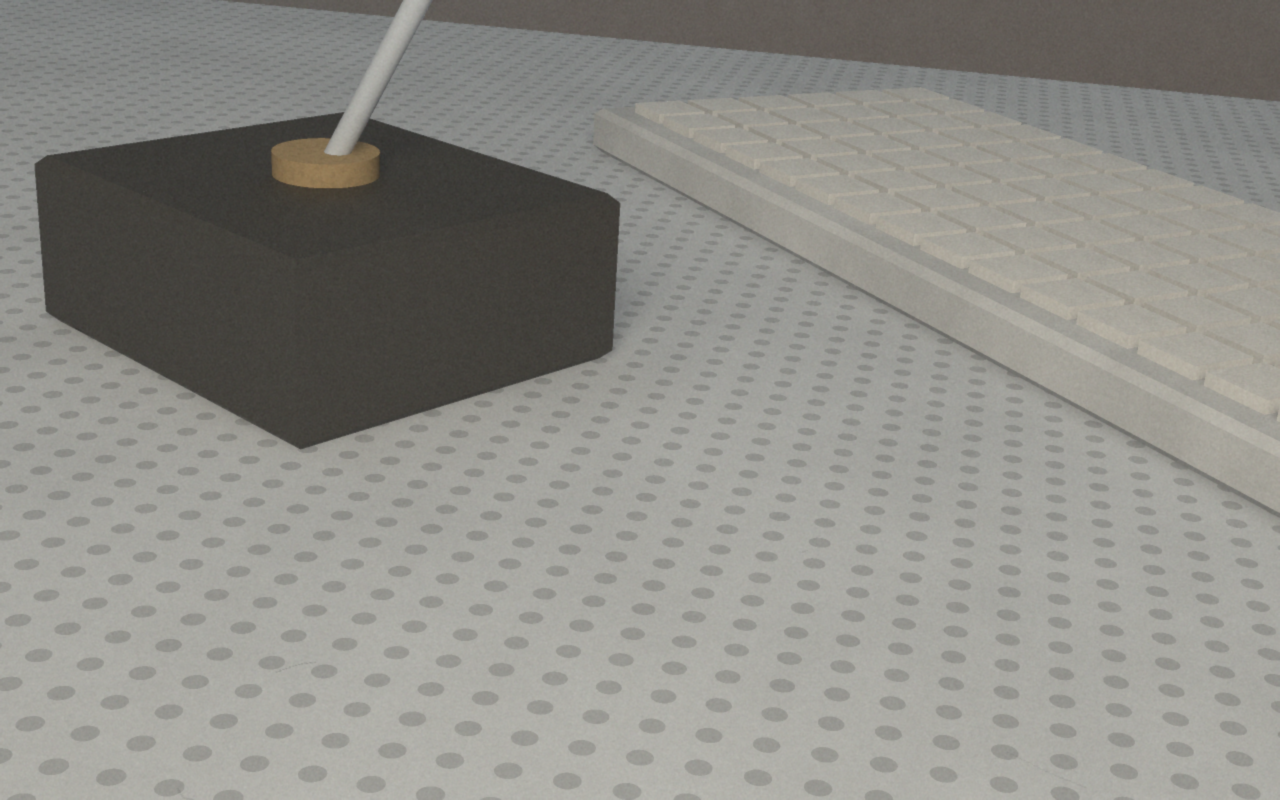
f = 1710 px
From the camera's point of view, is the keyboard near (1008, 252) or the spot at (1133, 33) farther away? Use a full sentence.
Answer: Of the spot at (1133, 33) and the keyboard near (1008, 252), the more distant from the viewpoint is the spot at (1133, 33).
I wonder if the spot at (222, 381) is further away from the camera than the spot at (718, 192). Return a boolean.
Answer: false
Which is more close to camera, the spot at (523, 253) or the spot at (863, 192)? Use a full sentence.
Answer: Of the spot at (523, 253) and the spot at (863, 192), nearest the camera position is the spot at (523, 253).
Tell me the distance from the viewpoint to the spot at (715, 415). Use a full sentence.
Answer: The camera is separated from the spot at (715, 415) by 13.7 in.
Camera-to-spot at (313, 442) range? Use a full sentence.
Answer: The scene depth at the spot at (313, 442) is 12.6 in.
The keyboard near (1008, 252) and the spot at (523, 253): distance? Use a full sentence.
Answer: In the real scene, the keyboard near (1008, 252) and the spot at (523, 253) are separated by 5.1 in, point to point.
